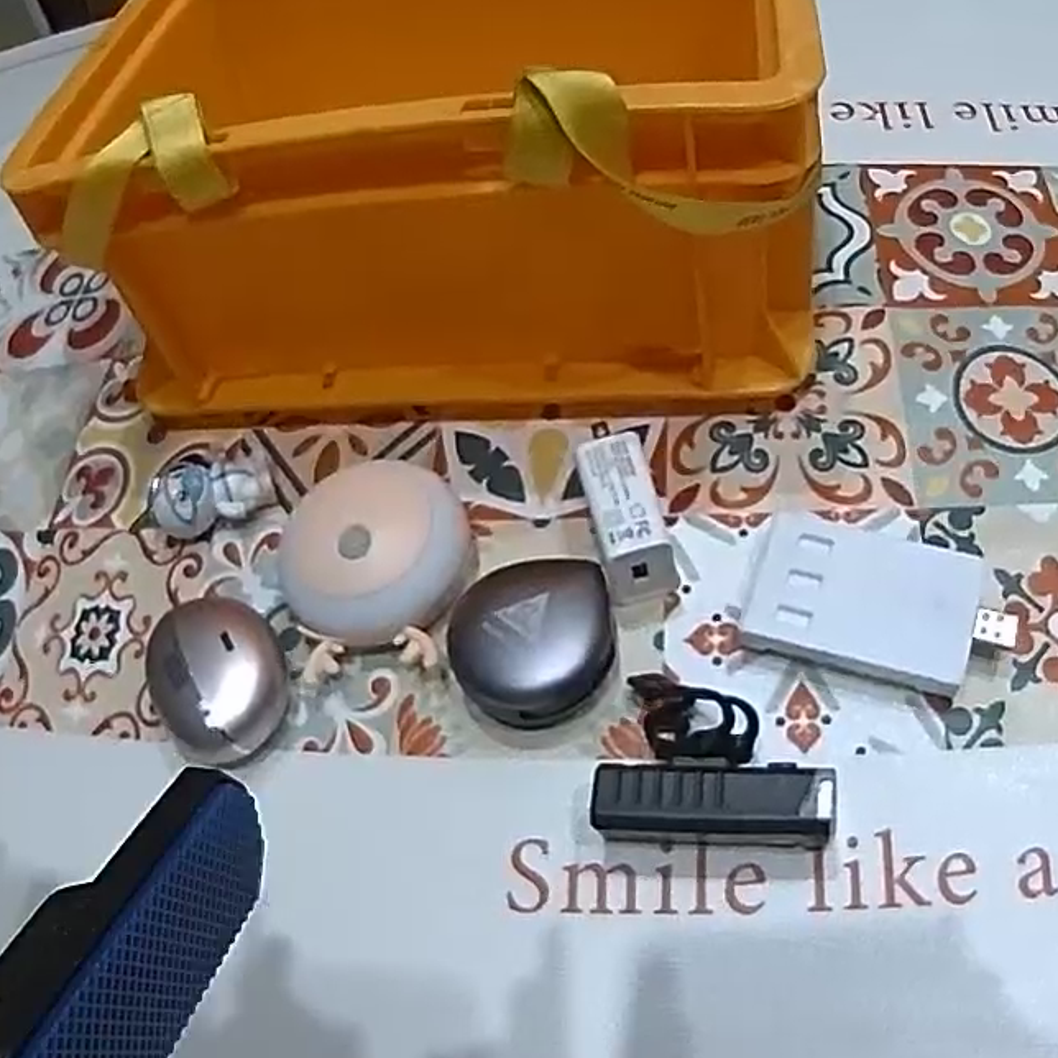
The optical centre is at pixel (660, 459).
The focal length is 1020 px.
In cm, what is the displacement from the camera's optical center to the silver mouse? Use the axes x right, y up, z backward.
[-15.5, -6.3, -31.2]
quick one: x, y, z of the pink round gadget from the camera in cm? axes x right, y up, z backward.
[-10.1, -2.6, -32.9]
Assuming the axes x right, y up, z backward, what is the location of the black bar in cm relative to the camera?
[1.1, -9.0, -28.4]
